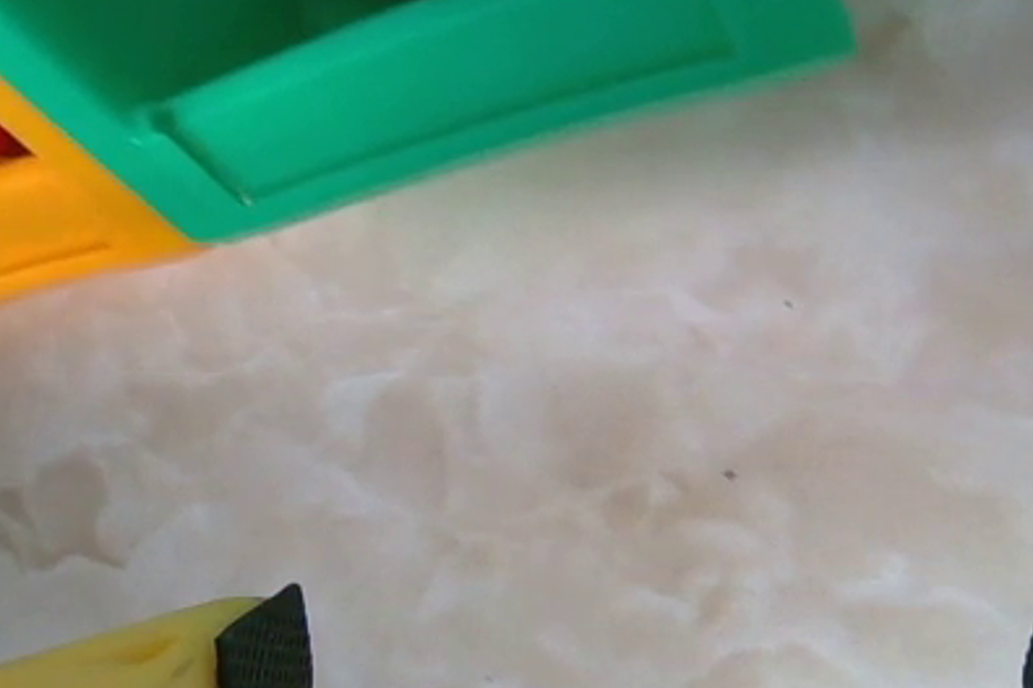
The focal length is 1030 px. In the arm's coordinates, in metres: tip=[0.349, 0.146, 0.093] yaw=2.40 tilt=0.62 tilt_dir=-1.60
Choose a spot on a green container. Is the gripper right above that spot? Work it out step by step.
Green container: at (478, 58)
Spot straight below the gripper: (872, 480)
Gap right in the picture: about -0.047 m
Gap up in the picture: about 0.065 m
Picture right, in the arm's axes = (cos(yaw), sin(yaw)) = (cos(2.40), sin(2.40)) = (-0.737, 0.675)
Picture up, in the arm's axes = (-sin(yaw), cos(yaw)) = (-0.675, -0.737)
Move = gap right * picture right + gap up * picture up = -0.047 * (-0.737, 0.675) + 0.065 * (-0.675, -0.737) = (-0.009, -0.080) m
Target = tip + move = (0.349, 0.146) + (-0.009, -0.080) = (0.340, 0.066) m
Length of the move = sqrt((-0.009)^2 + (-0.080)^2) = 0.081 m
Lined up (within 0.02 m)? 0.081 >= 0.02, so no
